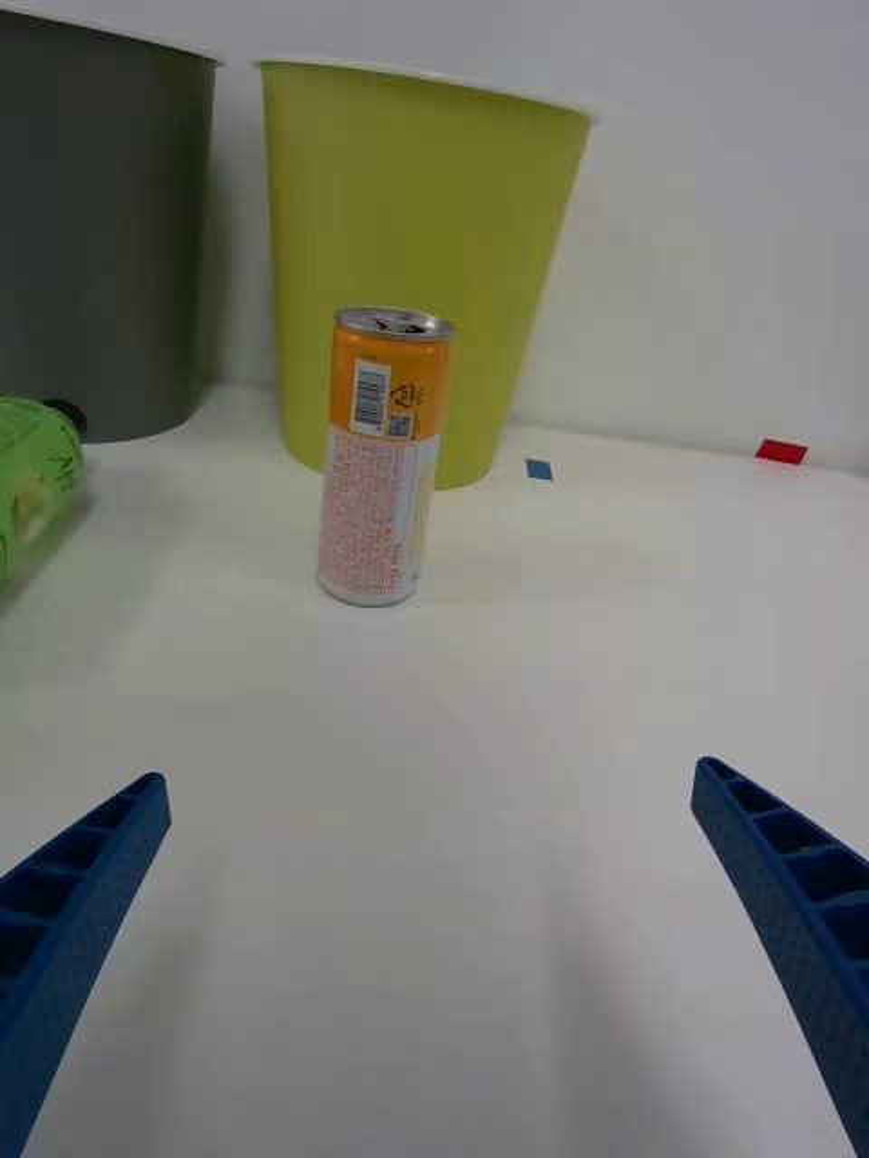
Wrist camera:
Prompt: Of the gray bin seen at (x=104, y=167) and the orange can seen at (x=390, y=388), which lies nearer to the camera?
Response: the orange can

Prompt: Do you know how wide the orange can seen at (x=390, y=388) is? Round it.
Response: around 5 centimetres

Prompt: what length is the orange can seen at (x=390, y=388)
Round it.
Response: around 14 centimetres

